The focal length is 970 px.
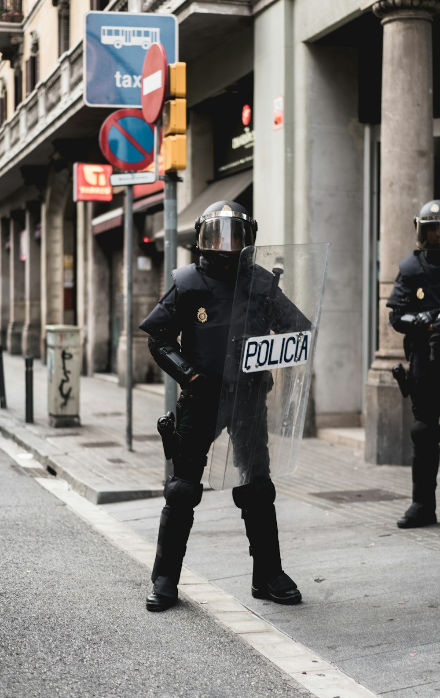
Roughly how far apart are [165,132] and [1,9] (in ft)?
12.1

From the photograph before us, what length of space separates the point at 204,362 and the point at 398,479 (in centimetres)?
406

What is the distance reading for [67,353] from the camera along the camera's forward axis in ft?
38.0

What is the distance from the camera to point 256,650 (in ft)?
13.0

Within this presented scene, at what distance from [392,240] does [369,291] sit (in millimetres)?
2069

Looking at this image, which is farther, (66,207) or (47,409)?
(66,207)

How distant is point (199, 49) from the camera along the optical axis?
13.4m

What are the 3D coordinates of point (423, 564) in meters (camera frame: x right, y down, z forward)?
(1.11, 1.17, 5.27)

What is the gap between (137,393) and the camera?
53.8ft

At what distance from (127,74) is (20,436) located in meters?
4.21

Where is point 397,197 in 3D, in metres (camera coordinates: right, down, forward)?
(1.59, -1.36, 8.67)

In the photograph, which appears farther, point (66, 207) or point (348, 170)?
point (66, 207)

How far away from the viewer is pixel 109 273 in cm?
2067

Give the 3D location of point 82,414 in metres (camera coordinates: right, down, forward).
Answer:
(-1.86, 0.88, 13.08)

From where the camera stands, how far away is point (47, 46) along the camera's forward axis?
961 inches

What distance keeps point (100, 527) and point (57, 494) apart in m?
1.31

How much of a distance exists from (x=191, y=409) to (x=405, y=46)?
5373 millimetres

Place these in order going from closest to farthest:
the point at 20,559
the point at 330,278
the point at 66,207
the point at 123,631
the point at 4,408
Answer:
the point at 123,631 < the point at 20,559 < the point at 330,278 < the point at 4,408 < the point at 66,207

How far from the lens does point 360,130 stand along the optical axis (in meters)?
10.9

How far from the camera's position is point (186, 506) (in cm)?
455

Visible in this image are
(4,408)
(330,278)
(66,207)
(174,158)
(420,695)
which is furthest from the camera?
(66,207)

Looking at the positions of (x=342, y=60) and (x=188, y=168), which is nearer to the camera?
(x=342, y=60)

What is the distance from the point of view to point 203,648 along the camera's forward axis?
397 cm
